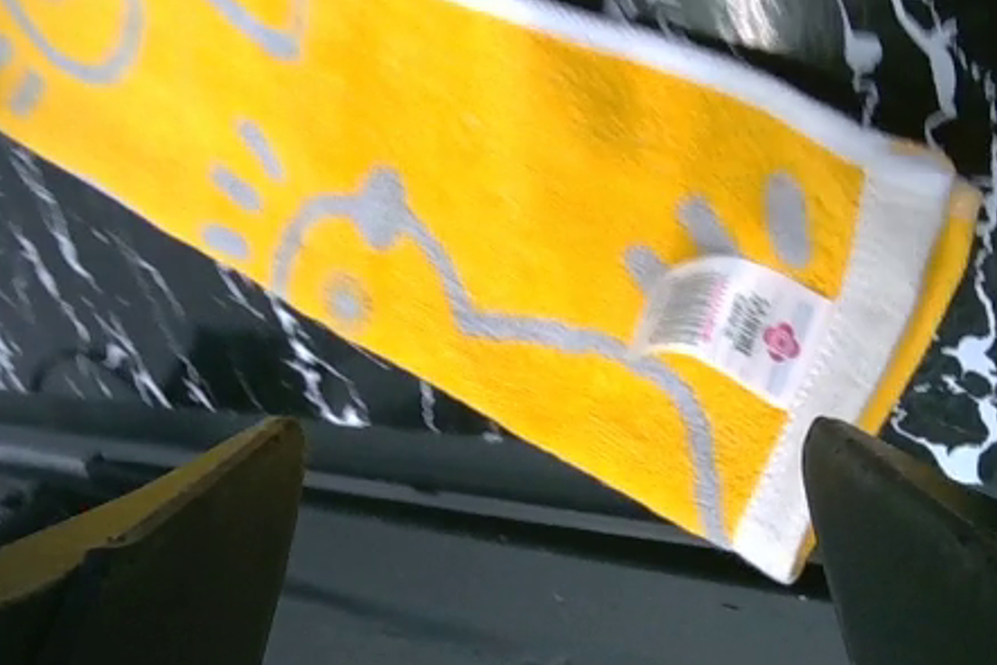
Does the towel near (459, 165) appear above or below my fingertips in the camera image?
above
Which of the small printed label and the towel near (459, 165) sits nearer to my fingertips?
the small printed label
